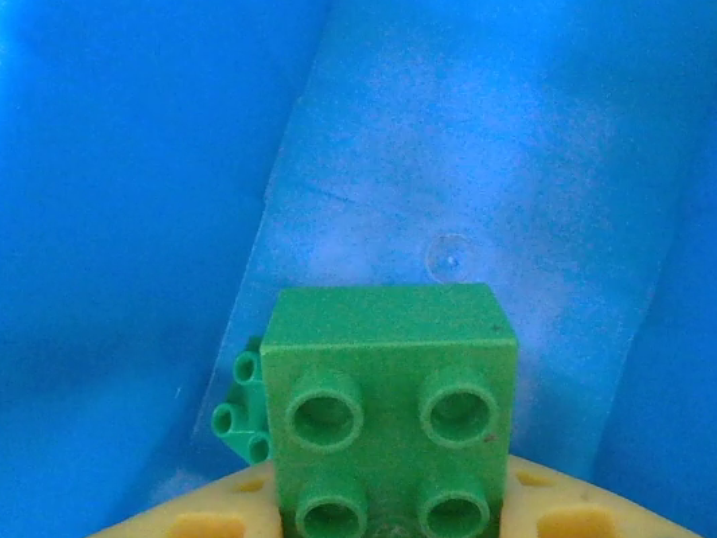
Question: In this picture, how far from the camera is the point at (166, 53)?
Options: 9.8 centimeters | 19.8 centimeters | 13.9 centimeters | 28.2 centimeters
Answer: 9.8 centimeters

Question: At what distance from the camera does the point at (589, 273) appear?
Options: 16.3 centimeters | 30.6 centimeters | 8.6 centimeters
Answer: 16.3 centimeters

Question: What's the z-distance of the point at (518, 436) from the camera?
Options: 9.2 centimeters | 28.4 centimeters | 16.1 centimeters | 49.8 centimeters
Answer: 16.1 centimeters

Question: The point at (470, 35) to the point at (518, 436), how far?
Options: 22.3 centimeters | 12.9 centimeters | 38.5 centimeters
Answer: 12.9 centimeters

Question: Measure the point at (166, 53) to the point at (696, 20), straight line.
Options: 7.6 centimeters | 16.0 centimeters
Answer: 16.0 centimeters

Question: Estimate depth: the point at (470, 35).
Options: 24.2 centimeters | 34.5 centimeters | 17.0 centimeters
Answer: 17.0 centimeters

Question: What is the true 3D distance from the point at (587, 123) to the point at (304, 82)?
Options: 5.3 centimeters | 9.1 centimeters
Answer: 9.1 centimeters

